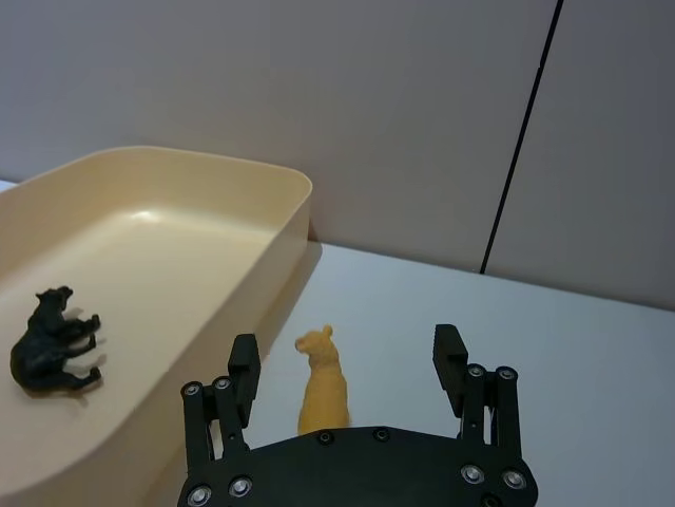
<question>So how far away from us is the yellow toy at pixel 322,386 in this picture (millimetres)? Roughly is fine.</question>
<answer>237</answer>
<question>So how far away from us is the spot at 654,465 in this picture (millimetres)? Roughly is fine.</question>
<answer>263</answer>
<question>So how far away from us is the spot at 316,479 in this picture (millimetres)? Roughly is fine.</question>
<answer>103</answer>
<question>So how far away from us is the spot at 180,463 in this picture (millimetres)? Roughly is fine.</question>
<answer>249</answer>
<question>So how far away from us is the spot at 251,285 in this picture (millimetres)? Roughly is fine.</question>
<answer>291</answer>
